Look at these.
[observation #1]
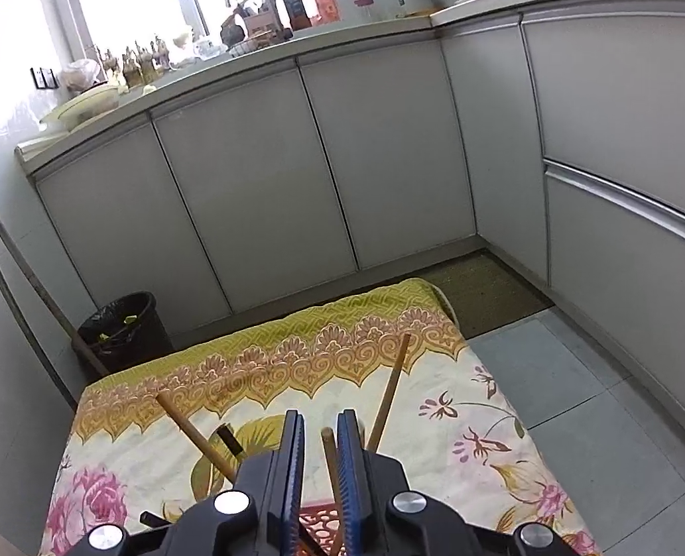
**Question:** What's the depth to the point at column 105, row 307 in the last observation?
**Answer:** Approximately 1031 millimetres.

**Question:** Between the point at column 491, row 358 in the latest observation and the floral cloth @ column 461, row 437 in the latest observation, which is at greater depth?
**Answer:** The point at column 491, row 358 in the latest observation.

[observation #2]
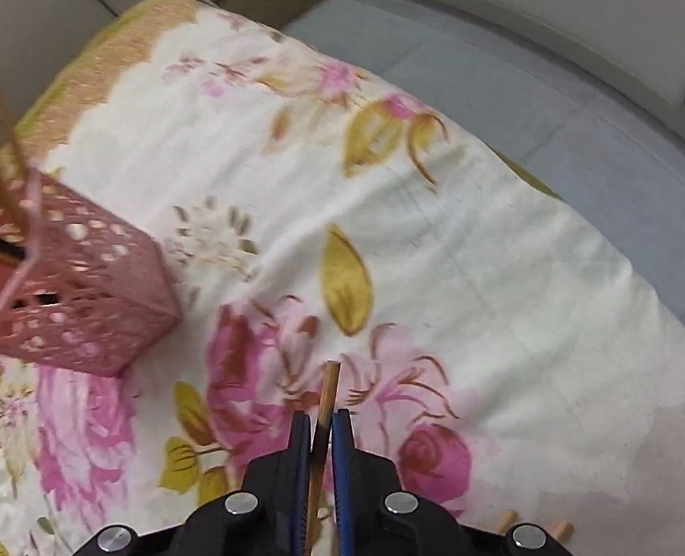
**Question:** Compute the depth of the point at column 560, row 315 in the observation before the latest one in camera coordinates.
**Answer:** Approximately 959 millimetres.

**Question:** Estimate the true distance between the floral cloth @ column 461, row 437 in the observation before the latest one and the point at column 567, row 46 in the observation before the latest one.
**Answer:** Approximately 666 millimetres.

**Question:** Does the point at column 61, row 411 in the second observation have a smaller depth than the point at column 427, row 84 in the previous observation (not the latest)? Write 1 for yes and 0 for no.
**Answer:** 1

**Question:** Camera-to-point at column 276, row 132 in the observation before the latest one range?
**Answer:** Approximately 1023 millimetres.

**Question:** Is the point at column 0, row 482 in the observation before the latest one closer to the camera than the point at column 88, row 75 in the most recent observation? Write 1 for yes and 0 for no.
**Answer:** 0

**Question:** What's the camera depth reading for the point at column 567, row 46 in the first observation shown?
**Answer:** Approximately 559 millimetres.

